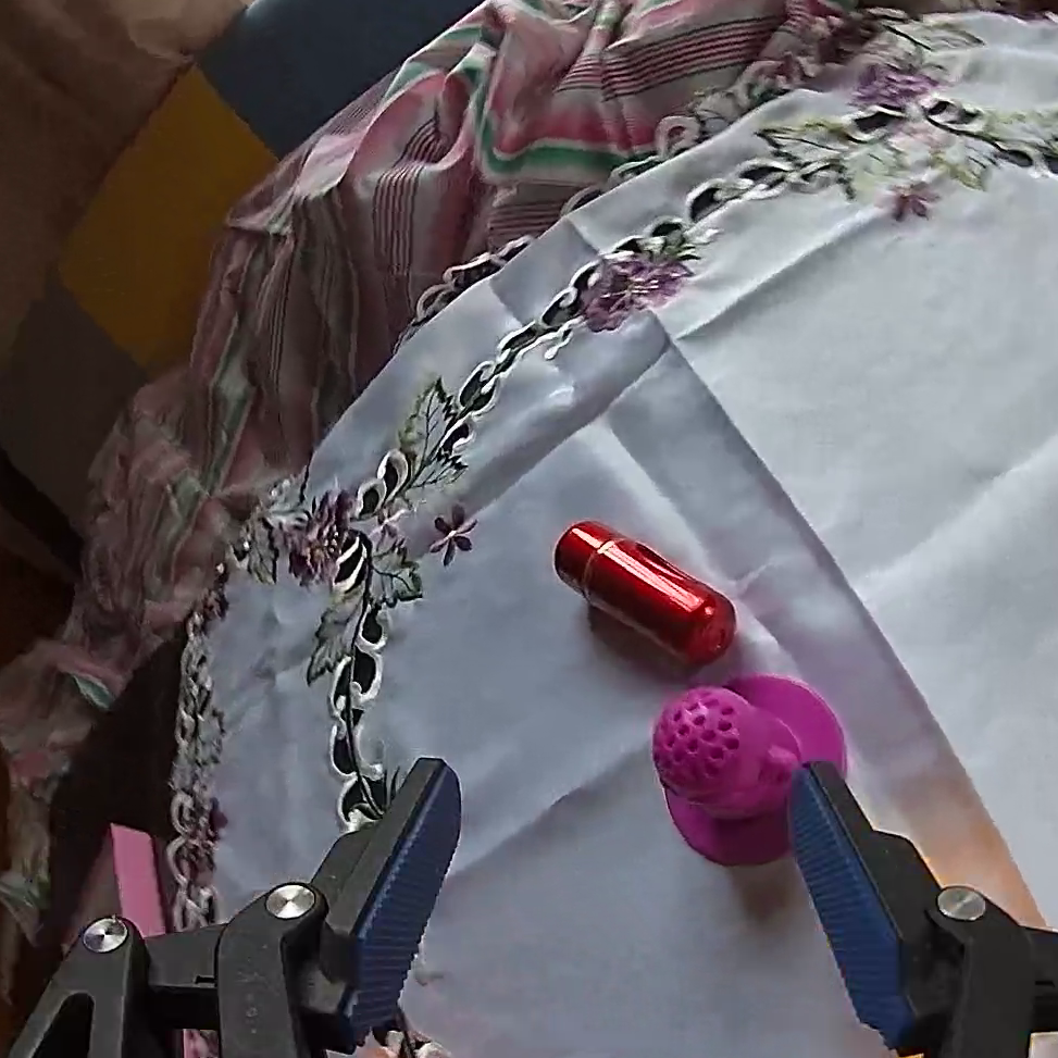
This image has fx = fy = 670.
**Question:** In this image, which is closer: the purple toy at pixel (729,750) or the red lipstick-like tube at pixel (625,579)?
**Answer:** the purple toy

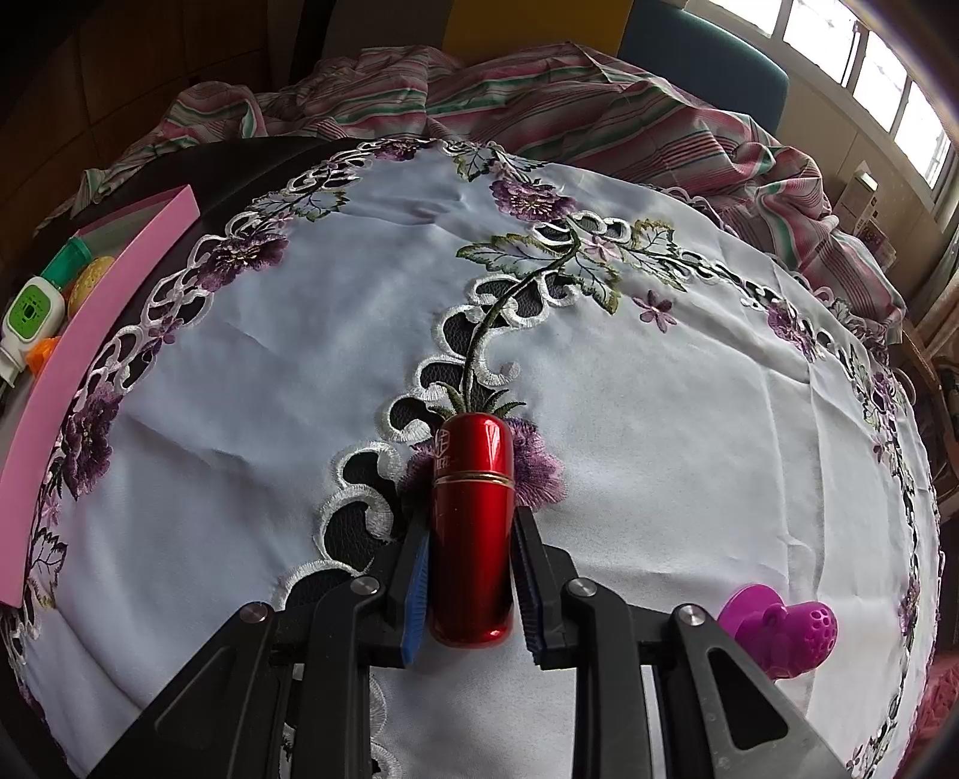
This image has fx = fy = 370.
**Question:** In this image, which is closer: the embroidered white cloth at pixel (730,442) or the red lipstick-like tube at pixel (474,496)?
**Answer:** the red lipstick-like tube

